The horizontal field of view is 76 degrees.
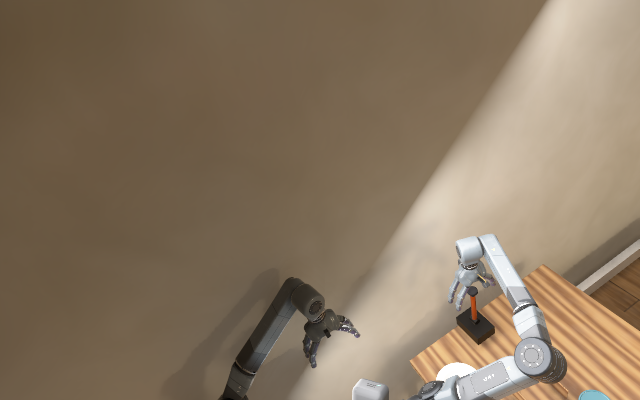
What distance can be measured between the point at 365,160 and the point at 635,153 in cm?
174.7

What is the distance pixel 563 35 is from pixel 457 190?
2.138 feet

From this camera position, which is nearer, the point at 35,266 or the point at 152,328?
the point at 35,266

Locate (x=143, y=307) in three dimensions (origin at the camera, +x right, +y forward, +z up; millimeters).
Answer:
(-511, 1190, -311)

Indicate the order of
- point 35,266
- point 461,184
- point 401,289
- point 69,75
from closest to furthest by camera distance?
point 69,75
point 35,266
point 461,184
point 401,289

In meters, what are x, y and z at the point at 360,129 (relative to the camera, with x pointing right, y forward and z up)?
(0.122, 1.238, 0.212)

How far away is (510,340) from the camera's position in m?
1.843

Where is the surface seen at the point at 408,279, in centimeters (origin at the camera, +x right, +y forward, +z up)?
(37.8, 175.6, -34.0)

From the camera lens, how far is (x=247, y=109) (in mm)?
1039

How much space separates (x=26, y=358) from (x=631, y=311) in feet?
10.311

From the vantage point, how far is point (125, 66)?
2.841 feet

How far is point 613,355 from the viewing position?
1.682 meters

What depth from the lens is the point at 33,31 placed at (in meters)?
0.767

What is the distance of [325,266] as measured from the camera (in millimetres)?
1469

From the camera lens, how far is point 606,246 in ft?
8.592

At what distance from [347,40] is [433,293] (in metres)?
1.277

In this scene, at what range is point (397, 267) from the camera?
5.497ft

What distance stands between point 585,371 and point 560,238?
0.793 m

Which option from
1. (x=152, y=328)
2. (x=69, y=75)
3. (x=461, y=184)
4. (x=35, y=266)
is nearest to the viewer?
(x=69, y=75)

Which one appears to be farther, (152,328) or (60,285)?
(152,328)

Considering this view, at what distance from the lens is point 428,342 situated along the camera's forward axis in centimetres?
212.9

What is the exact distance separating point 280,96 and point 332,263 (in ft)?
2.175

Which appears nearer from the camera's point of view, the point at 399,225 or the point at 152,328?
the point at 152,328
